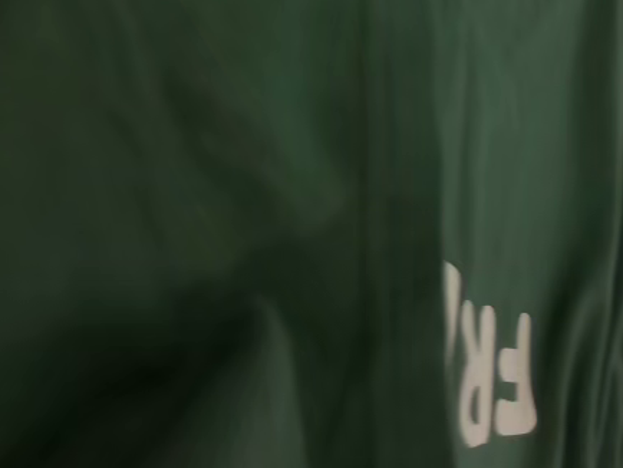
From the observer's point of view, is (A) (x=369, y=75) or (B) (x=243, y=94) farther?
(A) (x=369, y=75)

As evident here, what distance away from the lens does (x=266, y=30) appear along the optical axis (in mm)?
207

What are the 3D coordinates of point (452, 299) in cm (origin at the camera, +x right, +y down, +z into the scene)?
(4.7, 2.2, 29.4)

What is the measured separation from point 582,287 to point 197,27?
0.243 meters

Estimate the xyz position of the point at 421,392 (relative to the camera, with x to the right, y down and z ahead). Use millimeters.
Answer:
(33, 48, 266)

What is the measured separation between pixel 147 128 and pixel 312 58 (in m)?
0.070

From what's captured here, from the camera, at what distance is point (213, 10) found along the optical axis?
188mm

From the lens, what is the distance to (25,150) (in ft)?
0.471

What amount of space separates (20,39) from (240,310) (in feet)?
0.259

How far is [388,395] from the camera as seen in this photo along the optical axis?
252mm

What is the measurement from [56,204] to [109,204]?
0.042 feet

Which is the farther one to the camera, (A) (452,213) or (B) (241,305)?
(A) (452,213)

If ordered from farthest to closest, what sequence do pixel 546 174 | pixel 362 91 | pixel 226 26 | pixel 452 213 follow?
1. pixel 546 174
2. pixel 452 213
3. pixel 362 91
4. pixel 226 26

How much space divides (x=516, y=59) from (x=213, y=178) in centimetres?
19.7

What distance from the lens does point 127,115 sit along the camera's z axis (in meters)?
0.165

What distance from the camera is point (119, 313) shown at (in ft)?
0.538

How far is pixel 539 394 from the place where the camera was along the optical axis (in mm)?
354

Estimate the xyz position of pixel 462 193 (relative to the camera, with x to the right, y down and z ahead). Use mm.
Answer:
(52, -14, 304)

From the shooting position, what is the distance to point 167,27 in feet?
0.574

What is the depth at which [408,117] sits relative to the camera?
0.891 ft

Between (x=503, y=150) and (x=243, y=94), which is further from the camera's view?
(x=503, y=150)

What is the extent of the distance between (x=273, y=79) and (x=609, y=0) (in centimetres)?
28.5

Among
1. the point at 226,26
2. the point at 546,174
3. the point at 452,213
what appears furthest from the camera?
the point at 546,174
